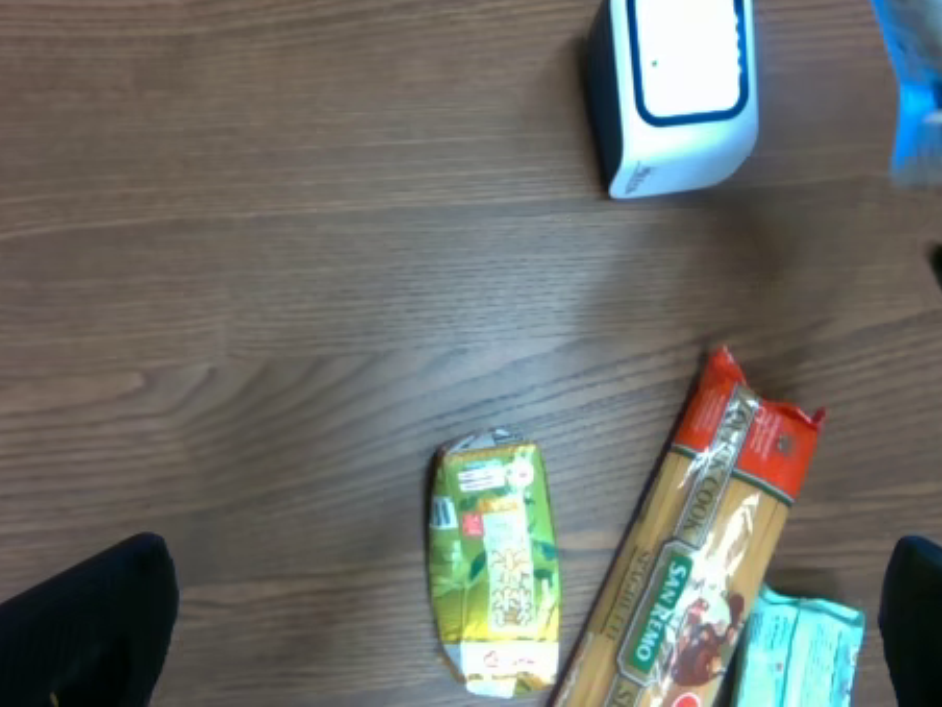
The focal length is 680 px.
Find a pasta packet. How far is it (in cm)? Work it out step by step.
Location: (676, 599)
Edges: (634, 524), (762, 580)
Apparent size = sqrt((762 - 634)^2 + (580 - 524)^2) = 140 px
Actual size ≈ 8.0 cm
Depth = focal length * actual size / apparent size = 680 * 8.0 / 140 = 38.9 cm
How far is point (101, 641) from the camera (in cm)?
8.0
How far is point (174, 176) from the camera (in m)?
0.41
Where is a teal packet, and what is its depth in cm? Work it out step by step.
Location: (801, 632)
Edges: (746, 645), (854, 668)
Apparent size = sqrt((854 - 746)^2 + (668 - 645)^2) = 110 px
Actual size ≈ 6.9 cm
Depth = focal length * actual size / apparent size = 680 * 6.9 / 110 = 42.7 cm
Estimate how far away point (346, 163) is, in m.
0.42
